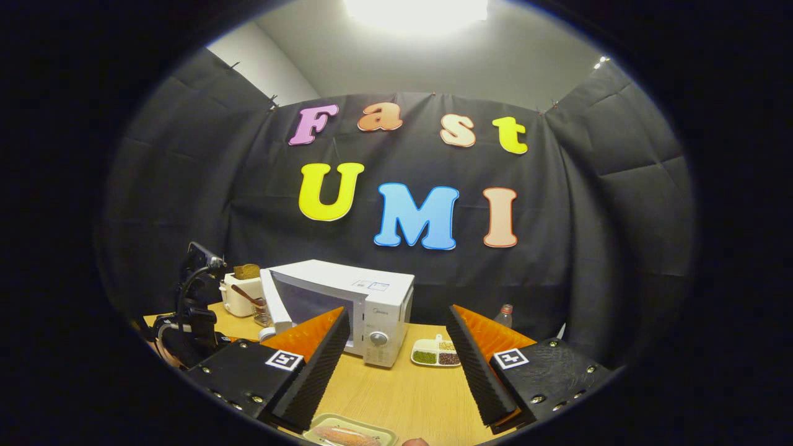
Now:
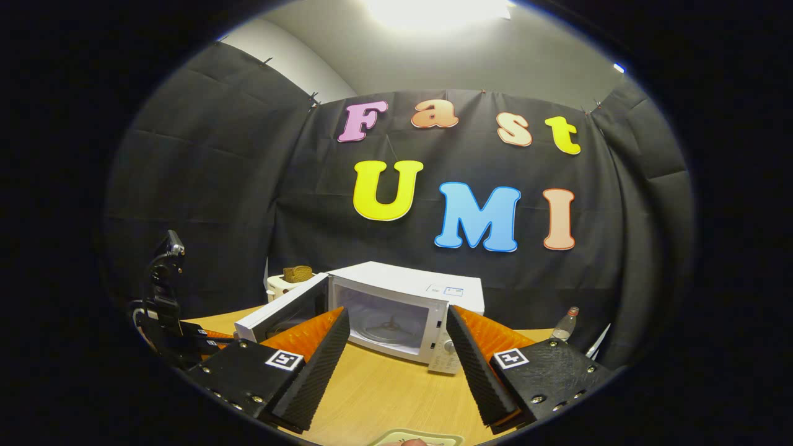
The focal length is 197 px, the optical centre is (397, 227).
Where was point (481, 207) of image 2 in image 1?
[418, 206]
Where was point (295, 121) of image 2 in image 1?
[252, 124]
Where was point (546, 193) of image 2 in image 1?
[487, 192]
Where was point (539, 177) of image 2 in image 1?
[479, 176]
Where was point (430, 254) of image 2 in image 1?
[370, 252]
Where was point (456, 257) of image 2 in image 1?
[396, 255]
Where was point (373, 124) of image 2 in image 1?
[323, 127]
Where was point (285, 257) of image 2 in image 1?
[239, 257]
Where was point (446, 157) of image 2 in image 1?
[387, 159]
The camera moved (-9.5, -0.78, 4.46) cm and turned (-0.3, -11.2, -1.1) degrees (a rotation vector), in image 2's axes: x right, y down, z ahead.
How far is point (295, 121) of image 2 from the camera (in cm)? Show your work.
Match in image 1: (252, 124)
Lens distortion: too large to triangulate
Estimated depth ~ 107.4 cm
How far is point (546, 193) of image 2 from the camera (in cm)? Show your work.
Match in image 1: (487, 192)
Lens distortion: too large to triangulate
Estimated depth ~ 67.0 cm
